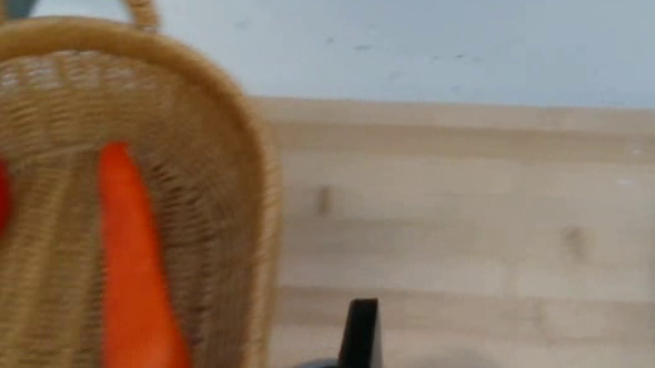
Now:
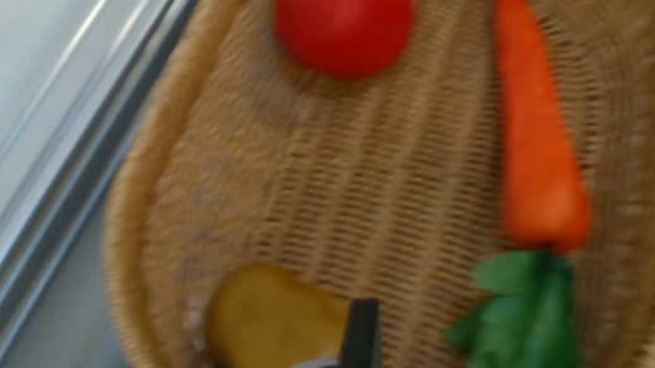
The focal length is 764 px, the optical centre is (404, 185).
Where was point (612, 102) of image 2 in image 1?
[223, 240]
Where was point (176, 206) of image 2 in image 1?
out of view
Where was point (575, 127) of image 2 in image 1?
[192, 271]
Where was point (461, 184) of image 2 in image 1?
[77, 353]
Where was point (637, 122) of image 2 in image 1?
[243, 258]
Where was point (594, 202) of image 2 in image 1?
[209, 346]
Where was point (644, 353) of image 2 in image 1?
out of view
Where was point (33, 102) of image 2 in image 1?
out of view
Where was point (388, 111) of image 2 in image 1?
out of view
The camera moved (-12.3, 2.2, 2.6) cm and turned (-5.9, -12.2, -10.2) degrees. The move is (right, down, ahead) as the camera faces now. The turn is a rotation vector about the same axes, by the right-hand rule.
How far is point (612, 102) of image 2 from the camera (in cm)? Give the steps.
In image 1: (223, 240)
Lens distortion: small
With the camera's turn undone = (223, 240) rotated by (5.9, 12.2, 10.2) degrees = (389, 143)
Disparity in x = 389 - 612 = -223 px
Pixels from centre = 389 - 404 = -15 px
Depth = (focal length × move right - pixels from centre × move ahead) / disparity = (764 × (-12.3) - (-15) × 2.6) / (-223) = (-9397.2 - (-39)) / (-223) = -9358.2 / (-223) = 42.0 cm
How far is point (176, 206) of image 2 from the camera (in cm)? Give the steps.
In image 1: out of view, so can't triangulate
Estimated depth ≈ 40.1 cm
